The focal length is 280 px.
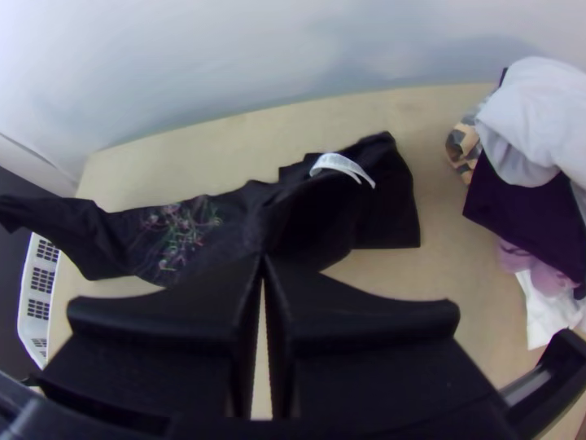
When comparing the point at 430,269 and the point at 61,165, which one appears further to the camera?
the point at 61,165

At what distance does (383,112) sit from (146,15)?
401 mm

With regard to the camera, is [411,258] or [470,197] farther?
[411,258]

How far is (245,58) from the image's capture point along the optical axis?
40.3cm

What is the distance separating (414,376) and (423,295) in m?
0.299

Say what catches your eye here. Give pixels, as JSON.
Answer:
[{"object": "white label", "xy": [343, 165]}]

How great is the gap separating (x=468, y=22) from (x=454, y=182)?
0.819 ft

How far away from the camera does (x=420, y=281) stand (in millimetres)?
301

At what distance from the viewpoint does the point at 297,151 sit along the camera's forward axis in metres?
0.417

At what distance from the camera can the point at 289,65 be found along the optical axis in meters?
0.415

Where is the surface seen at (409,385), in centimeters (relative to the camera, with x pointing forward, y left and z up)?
(3.4, -1.8, -2.5)

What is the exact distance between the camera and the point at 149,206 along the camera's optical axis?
466 millimetres

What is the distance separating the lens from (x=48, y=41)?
288mm

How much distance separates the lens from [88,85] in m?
0.432

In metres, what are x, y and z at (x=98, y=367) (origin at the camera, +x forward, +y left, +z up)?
(0.031, 0.028, -0.024)

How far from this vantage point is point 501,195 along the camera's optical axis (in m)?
0.201

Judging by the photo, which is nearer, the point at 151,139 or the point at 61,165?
the point at 151,139

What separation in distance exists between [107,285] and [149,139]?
35.7 cm
